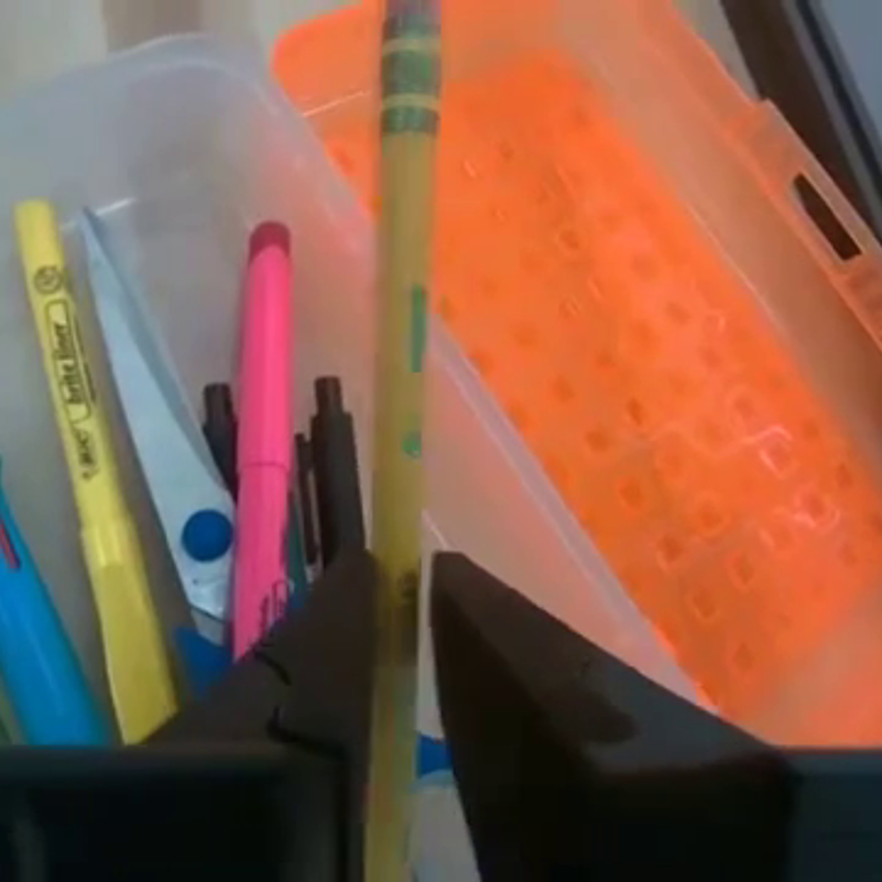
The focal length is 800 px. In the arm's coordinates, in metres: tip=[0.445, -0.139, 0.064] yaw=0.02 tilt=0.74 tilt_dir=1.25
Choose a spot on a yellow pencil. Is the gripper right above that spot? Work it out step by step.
Yellow pencil: pixel (398, 295)
Going straight down, the gripper lands at: (277, 633)
Gap right in the picture ≈ -0.008 m (measured parallel to the ground, though from here the point appears right of the landing spot)
Gap up in the picture ≈ 0.032 m
Picture right, in the arm's axes = (cos(yaw), sin(yaw)) = (cos(0.02), sin(0.02)) = (1.000, 0.020)
Picture up, in the arm's axes = (-sin(yaw), cos(yaw)) = (-0.020, 1.000)
Move = gap right · picture right + gap up · picture up = -0.008 · (1.000, 0.020) + 0.032 · (-0.020, 1.000) = (-0.009, 0.032) m
Goal = tip + move = (0.445, -0.139) + (-0.009, 0.032) = (0.436, -0.107) m
Distance to move = √((-0.009)² + 0.032²) = 0.033 m
Lined up (within 0.02 m)? 0.033 ≥ 0.02, so no
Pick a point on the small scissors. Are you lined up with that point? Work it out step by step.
Small scissors: pixel (182, 525)
Going straight down, the gripper lands at: (277, 633)
Gap right in the picture ≈ -0.024 m
Gap up in the picture ≈ 0.019 m
Picture right, in the arm's axes = (cos(yaw), sin(yaw)) = (cos(0.02), sin(0.02)) = (1.000, 0.020)
Picture up, in the arm's axes = (-sin(yaw), cos(yaw)) = (-0.020, 1.000)
Move = gap right · picture right + gap up · picture up = -0.024 · (1.000, 0.020) + 0.019 · (-0.020, 1.000) = (-0.024, 0.019) m
Goal = tip + move = (0.445, -0.139) + (-0.024, 0.019) = (0.421, -0.120) m
Distance to move = √((-0.024)² + 0.019²) = 0.031 m
Lined up (within 0.02 m)? 0.031 ≥ 0.02, so no
